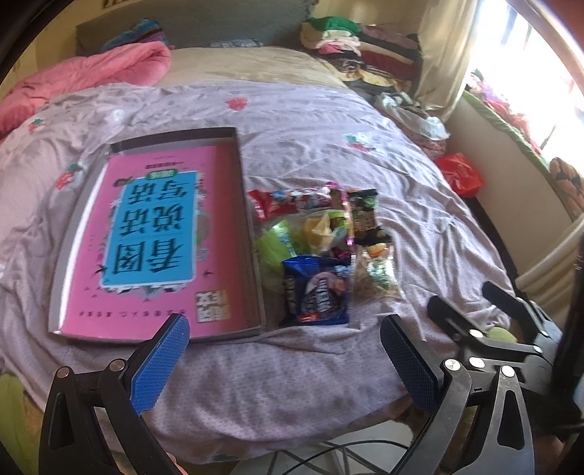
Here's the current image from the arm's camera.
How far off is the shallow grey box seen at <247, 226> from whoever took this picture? 0.222m
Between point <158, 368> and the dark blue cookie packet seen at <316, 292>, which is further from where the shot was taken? The dark blue cookie packet seen at <316, 292>
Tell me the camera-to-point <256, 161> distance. 0.337m
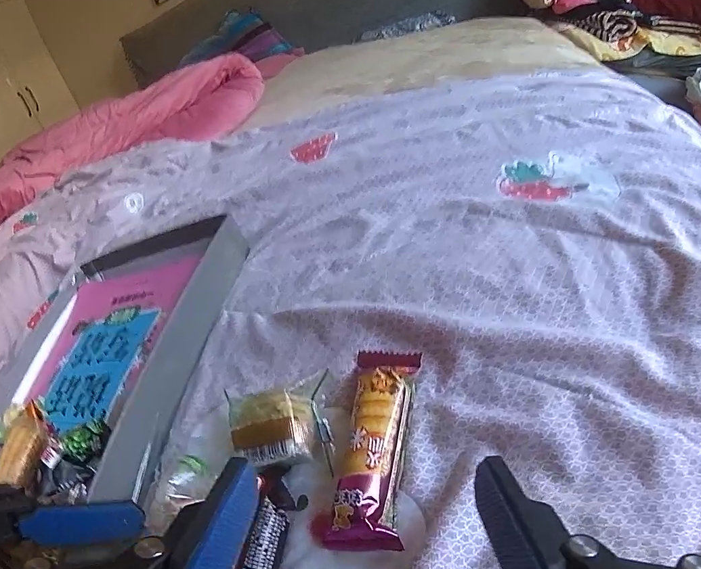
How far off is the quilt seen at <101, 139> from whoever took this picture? 0.883m
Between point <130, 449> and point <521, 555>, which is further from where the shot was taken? Point <130, 449>
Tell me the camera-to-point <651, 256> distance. 0.186m
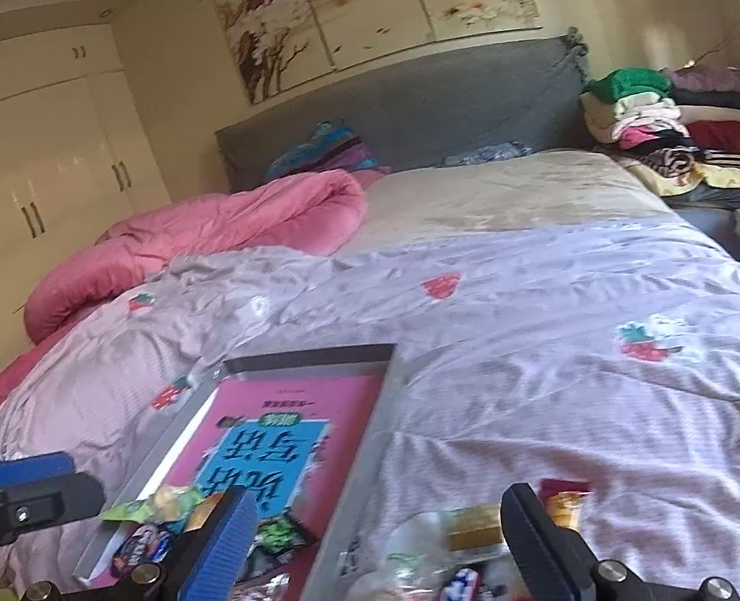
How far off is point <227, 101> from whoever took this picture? 2.419m
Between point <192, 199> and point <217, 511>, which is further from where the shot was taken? Point <192, 199>
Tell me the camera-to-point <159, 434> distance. 0.417m
